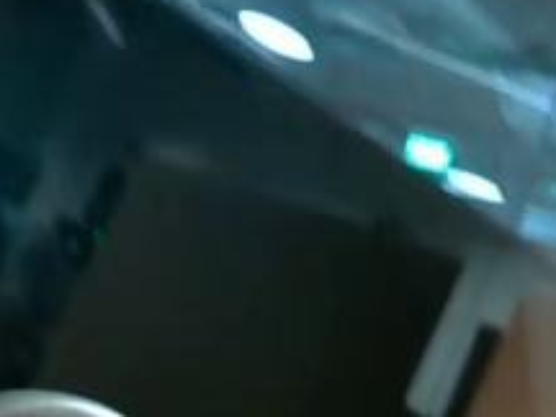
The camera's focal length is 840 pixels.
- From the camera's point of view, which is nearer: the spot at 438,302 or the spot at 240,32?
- the spot at 240,32
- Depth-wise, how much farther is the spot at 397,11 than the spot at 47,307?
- 22.0 centimeters
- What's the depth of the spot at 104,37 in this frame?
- 67.9 centimeters
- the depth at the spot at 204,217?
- 77.2 centimeters
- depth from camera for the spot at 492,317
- 107.3 centimeters
